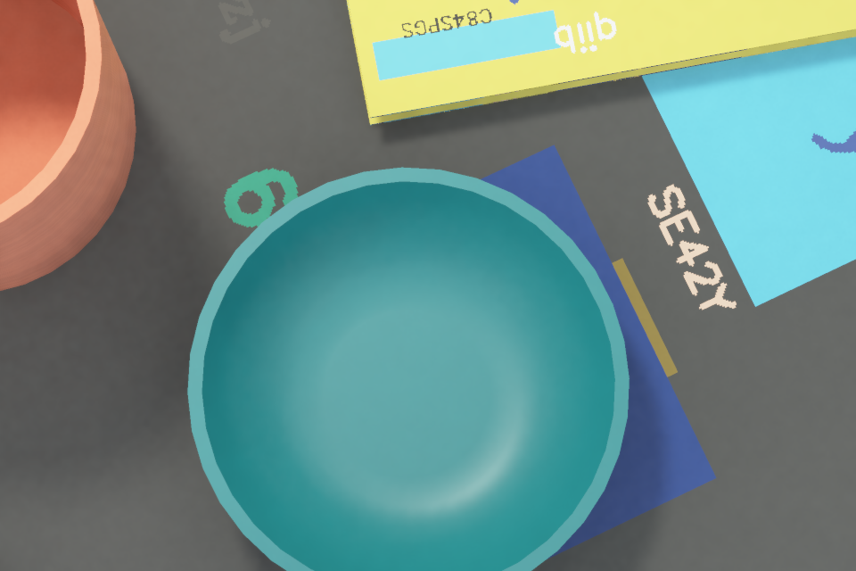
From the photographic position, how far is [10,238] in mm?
514

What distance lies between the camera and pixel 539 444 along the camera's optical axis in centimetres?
56.1

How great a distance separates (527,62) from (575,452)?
87 mm

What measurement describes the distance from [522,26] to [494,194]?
1.73 inches

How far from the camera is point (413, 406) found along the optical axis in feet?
1.853

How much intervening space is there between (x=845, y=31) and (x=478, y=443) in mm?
125

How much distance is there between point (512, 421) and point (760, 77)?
96mm

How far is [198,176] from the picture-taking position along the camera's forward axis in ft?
1.883

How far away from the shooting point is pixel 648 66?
0.570 m

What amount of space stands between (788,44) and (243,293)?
136mm

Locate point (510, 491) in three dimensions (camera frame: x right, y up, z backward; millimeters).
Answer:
(18, -45, -559)

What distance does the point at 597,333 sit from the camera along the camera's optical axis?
0.549m

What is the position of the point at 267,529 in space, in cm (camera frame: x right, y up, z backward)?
(-3.4, -5.1, -54.2)

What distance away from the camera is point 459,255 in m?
0.564

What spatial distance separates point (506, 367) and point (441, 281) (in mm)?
24

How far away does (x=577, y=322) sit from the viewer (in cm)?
55.5

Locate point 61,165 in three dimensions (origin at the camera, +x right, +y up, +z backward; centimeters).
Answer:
(-7.0, 2.3, -49.6)

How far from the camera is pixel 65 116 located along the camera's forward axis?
571 mm
